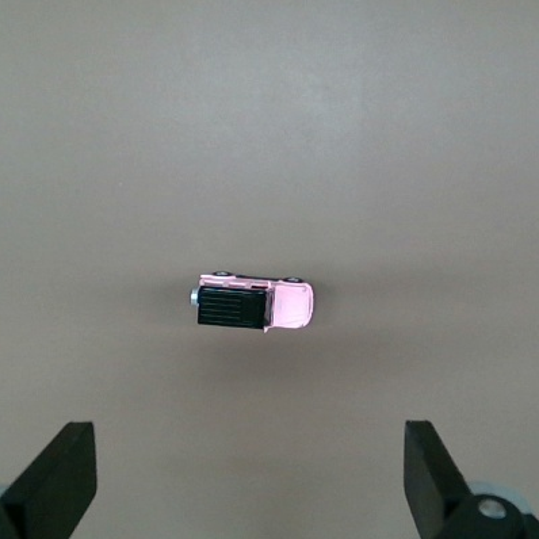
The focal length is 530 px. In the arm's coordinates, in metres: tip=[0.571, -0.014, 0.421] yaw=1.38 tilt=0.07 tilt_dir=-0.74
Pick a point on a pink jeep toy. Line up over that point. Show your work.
Pink jeep toy: pixel (253, 304)
Where the gripper would land: (289, 232)
Offset right in the image ≈ -0.037 m
Offset up in the image ≈ -0.068 m
Image right, in the arm's axes = (cos(yaw), sin(yaw)) = (cos(1.38), sin(1.38)) = (0.190, 0.982)
Image up, in the arm's axes = (-sin(yaw), cos(yaw)) = (-0.982, 0.190)
Move = offset right × image right + offset up × image up = -0.037 × (0.190, 0.982) + (-0.068) × (-0.982, 0.190) = (0.060, -0.049) m
New position = tip + move = (0.571, -0.014) + (0.060, -0.049) = (0.631, -0.063) m
Distance to move = √(0.060² + (-0.049)²) = 0.077 m
Lined up to begin with (within 0.02 m)? 0.077 ≥ 0.02, so no
